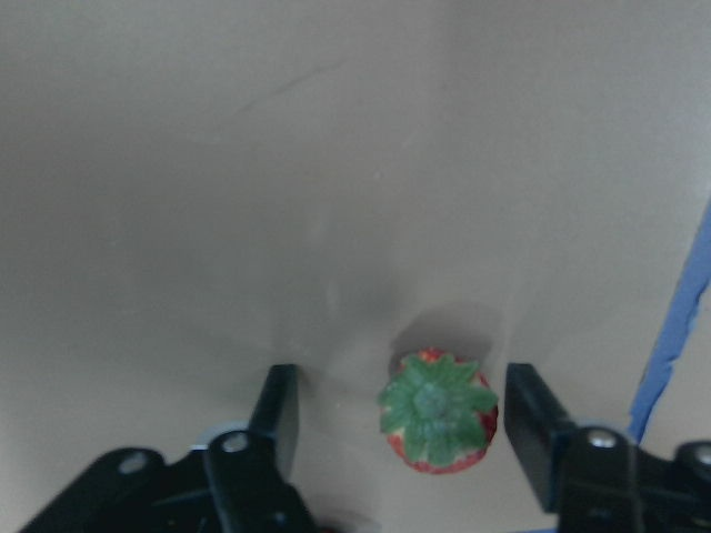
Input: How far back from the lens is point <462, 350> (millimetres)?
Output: 149
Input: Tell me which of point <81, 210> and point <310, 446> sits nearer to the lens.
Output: point <81, 210>
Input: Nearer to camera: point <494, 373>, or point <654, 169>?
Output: point <654, 169>
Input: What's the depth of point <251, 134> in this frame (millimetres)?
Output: 111
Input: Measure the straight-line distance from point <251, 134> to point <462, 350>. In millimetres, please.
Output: 83
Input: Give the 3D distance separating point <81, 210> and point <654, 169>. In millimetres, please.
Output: 134
